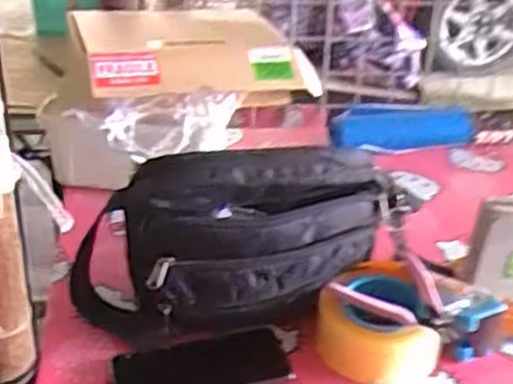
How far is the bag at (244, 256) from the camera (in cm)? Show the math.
Endpoints: (75, 256), (418, 207)
Actual span ≈ 34.0 cm
Span in pixels = √((418 - 75)² + (256 - 207)²) = 346 px
Focal length ≈ 770 px
Depth = focal length × actual span / span in pixels = 770 × 34.0 / 346 = 75.7 cm
